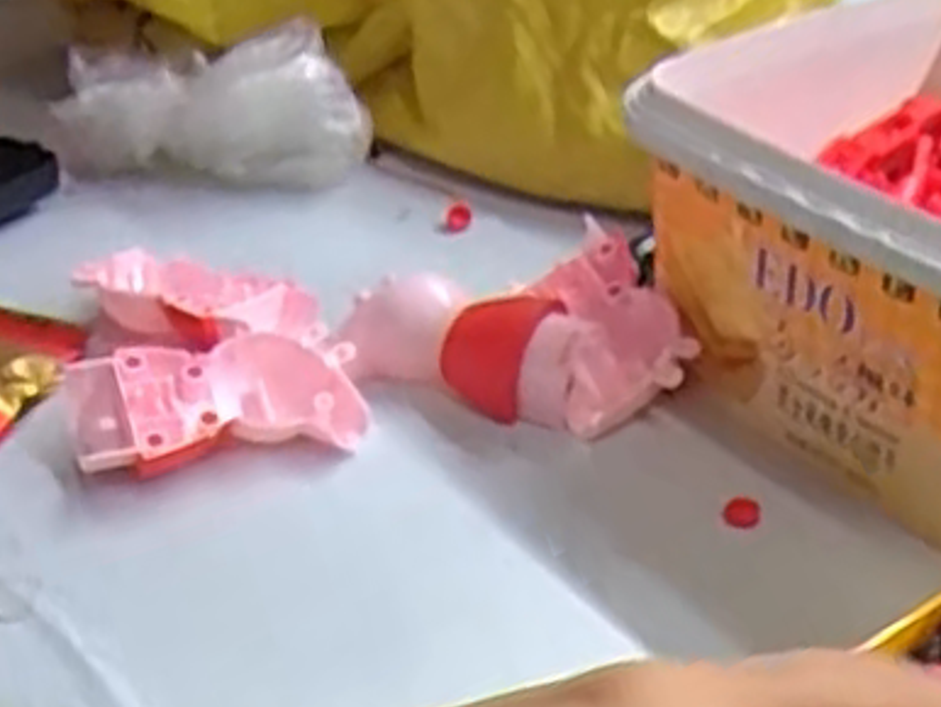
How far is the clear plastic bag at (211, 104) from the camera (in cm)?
72.9
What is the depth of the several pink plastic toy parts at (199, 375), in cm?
58.2
